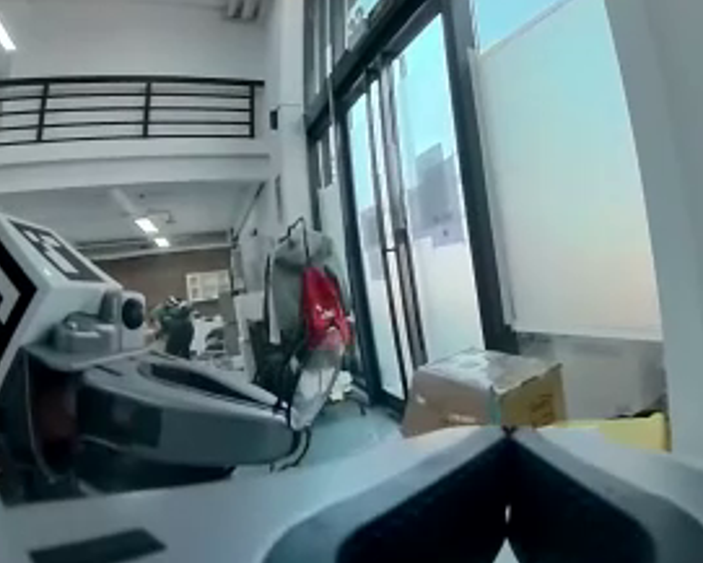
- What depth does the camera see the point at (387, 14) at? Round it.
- 2.1 meters
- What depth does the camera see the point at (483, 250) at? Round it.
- 1.6 meters
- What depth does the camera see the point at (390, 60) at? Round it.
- 2.4 meters
